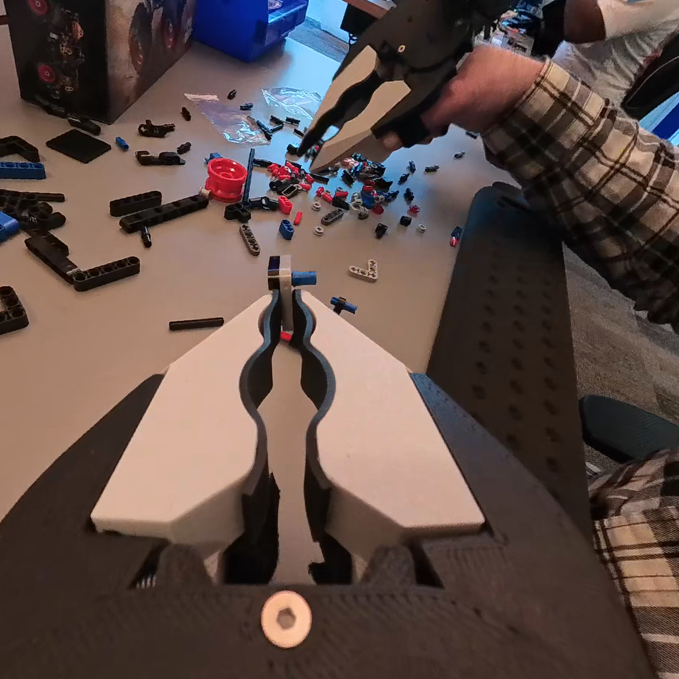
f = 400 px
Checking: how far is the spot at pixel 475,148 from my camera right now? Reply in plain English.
Relative to the camera, the spot at pixel 475,148 sits at a depth of 60.6 centimeters.
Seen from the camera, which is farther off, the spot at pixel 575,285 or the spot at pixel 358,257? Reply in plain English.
Of the two, the spot at pixel 575,285 and the spot at pixel 358,257, the farther is the spot at pixel 575,285.
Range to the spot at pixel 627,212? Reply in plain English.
The distance between the lens and the spot at pixel 627,212 is 39.0 centimeters.
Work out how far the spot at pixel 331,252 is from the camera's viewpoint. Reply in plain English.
The spot at pixel 331,252 lies at roughly 32.1 centimeters from the camera.
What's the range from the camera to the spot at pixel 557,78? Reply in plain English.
The estimated depth of the spot at pixel 557,78 from the camera is 36.2 centimeters.
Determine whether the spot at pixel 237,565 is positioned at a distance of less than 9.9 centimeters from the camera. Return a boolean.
False
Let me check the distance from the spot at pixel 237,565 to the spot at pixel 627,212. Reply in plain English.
The distance of the spot at pixel 237,565 from the spot at pixel 627,212 is about 42.2 centimeters.
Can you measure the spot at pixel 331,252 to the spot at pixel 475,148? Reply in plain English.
The actual distance between the spot at pixel 331,252 and the spot at pixel 475,148 is close to 40.2 centimeters.
